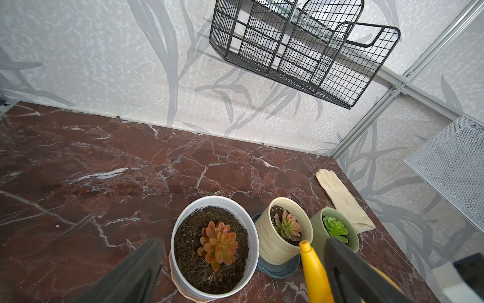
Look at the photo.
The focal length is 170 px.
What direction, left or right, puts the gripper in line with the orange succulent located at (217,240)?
left

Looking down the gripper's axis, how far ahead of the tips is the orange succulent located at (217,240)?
about 10.6 centimeters

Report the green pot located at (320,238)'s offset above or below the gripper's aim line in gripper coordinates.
24.9 centimeters down

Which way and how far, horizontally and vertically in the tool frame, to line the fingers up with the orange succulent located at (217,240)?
3.5 centimeters to the left, 13.6 centimeters down

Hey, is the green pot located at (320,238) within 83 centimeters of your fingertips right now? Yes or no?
yes

